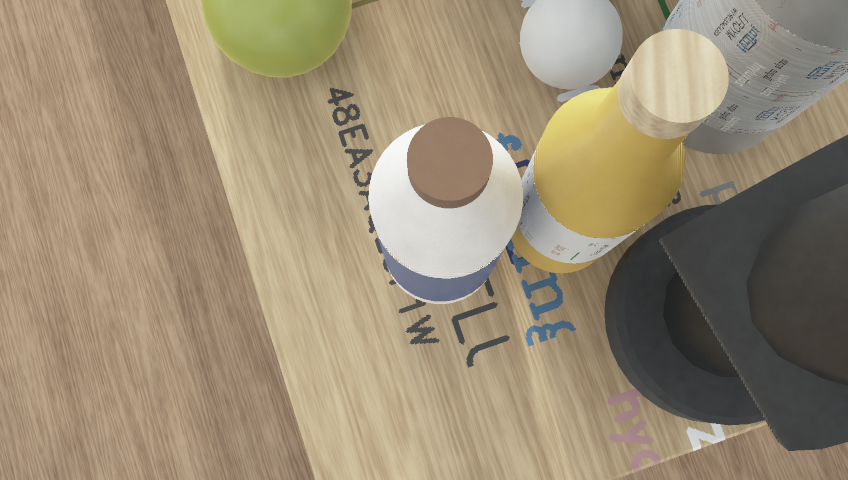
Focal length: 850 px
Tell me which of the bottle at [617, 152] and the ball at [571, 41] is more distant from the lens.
ball
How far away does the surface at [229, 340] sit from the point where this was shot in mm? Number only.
1154
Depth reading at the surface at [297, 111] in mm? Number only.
496
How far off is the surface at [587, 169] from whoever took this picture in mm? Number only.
320
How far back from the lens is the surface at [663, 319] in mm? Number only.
440
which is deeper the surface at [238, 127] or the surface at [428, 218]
surface at [238, 127]
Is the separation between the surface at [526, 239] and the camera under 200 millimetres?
nope
